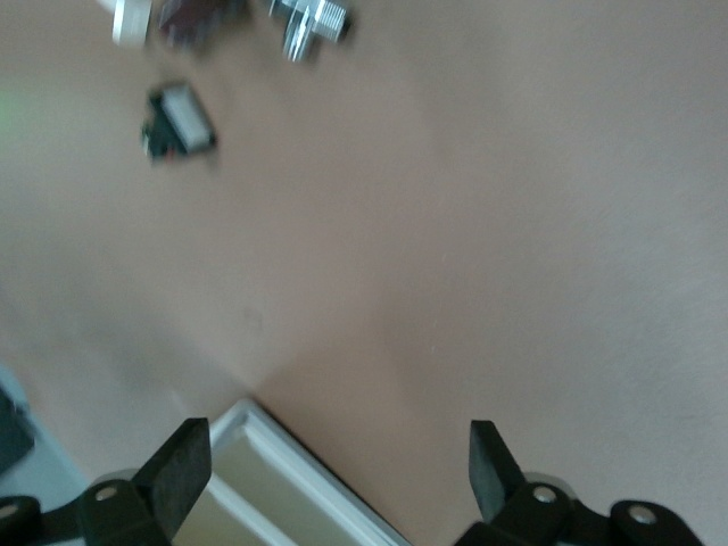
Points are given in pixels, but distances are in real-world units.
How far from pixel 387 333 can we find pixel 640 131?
23.1 cm

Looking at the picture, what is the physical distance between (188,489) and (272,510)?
1.203ft

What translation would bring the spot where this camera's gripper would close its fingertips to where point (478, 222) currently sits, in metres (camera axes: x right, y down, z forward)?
(0.087, -0.101, 0.143)

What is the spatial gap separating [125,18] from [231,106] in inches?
3.47

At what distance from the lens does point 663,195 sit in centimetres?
26.1

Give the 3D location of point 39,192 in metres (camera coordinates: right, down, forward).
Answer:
(-0.338, -0.088, 0.450)

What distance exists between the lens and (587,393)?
33.8 cm

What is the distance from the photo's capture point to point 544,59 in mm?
251

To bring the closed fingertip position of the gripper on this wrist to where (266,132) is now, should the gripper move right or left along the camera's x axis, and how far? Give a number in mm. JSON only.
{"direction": "left", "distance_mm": 66}

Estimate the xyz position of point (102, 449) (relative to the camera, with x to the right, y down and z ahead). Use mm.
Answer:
(-400, 260, 660)

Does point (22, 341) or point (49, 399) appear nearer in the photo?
point (22, 341)

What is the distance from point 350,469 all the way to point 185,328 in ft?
0.767

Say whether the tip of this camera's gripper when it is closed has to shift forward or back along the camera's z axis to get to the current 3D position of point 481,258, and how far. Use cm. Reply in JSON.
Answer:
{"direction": "forward", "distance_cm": 15.4}

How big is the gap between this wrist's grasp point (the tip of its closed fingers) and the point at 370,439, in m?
0.300

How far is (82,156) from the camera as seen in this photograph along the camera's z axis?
40.7 cm

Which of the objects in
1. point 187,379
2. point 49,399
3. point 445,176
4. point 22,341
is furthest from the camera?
point 49,399

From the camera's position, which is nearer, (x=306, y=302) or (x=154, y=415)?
(x=306, y=302)

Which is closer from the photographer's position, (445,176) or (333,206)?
(445,176)

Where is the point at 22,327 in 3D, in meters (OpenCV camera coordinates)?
(-0.459, 0.065, 0.581)

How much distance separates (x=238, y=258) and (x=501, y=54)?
0.266 m

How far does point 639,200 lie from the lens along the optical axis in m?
0.267

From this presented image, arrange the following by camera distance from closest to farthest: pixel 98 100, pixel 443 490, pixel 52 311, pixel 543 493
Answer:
pixel 543 493
pixel 98 100
pixel 443 490
pixel 52 311

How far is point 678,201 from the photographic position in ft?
0.852

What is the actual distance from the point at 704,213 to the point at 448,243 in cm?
15.4

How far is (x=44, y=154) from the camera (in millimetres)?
422

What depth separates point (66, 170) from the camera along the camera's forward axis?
1.382 ft

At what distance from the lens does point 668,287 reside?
0.284 metres
